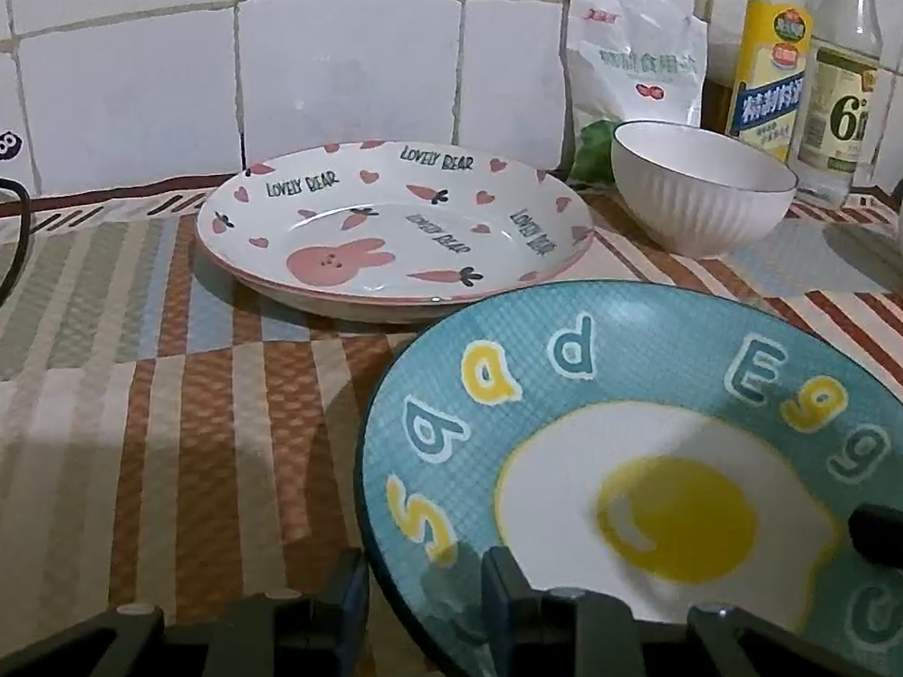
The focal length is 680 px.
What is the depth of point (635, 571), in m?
0.19
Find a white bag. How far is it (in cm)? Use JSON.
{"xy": [635, 52], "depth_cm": 42.6}
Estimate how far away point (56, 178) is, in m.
0.41
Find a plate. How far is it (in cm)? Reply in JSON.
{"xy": [373, 228], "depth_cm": 37.1}
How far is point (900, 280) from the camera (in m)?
0.39
